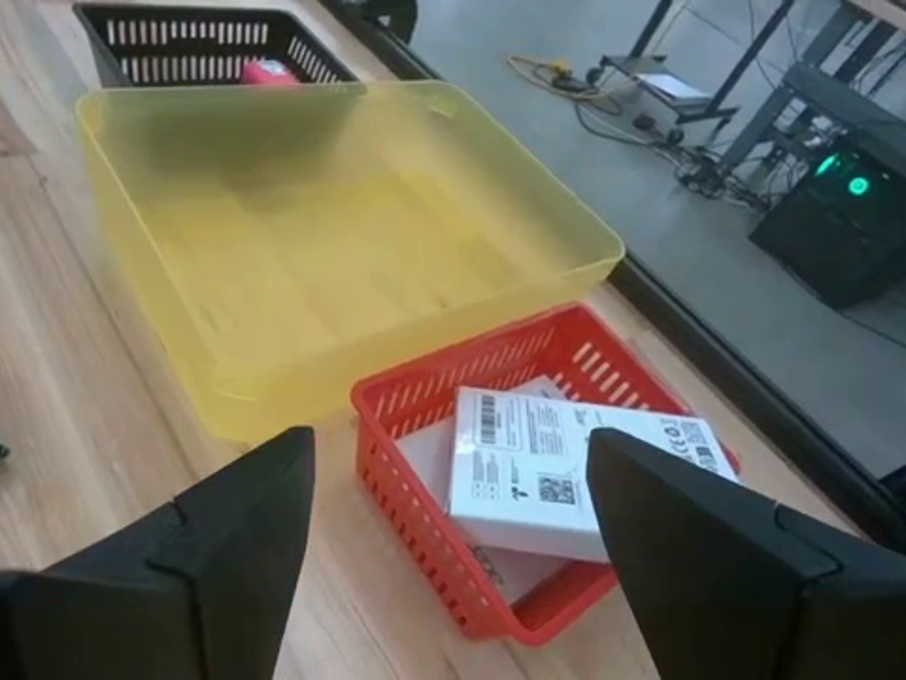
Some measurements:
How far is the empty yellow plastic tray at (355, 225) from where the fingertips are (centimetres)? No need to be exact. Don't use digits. Thirty-one centimetres
